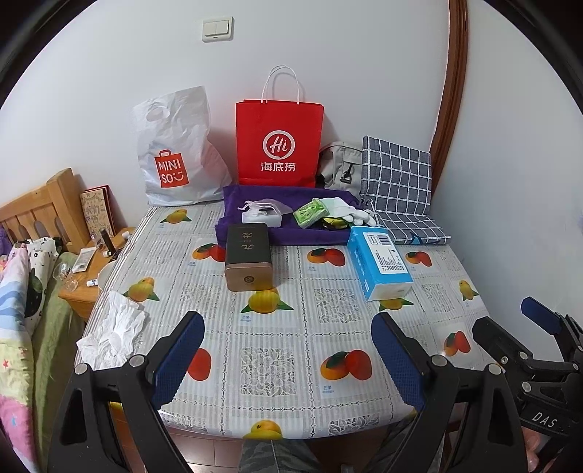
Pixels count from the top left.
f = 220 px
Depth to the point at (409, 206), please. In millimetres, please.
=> 610 millimetres
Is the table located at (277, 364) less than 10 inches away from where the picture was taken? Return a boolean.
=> false
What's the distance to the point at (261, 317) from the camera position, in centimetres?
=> 35.8 centimetres
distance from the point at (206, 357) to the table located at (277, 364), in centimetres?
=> 10.7 centimetres
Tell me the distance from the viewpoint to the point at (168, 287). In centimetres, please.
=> 38.0 centimetres
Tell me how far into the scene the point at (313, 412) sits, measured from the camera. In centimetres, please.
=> 24.9 centimetres
